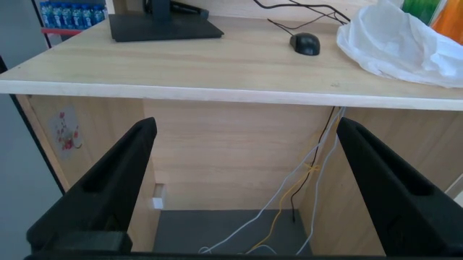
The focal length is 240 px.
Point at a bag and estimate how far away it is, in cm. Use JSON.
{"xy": [398, 43], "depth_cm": 37.5}
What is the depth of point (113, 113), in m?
0.598
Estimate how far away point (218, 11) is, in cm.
69.3
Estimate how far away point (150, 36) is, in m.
0.458
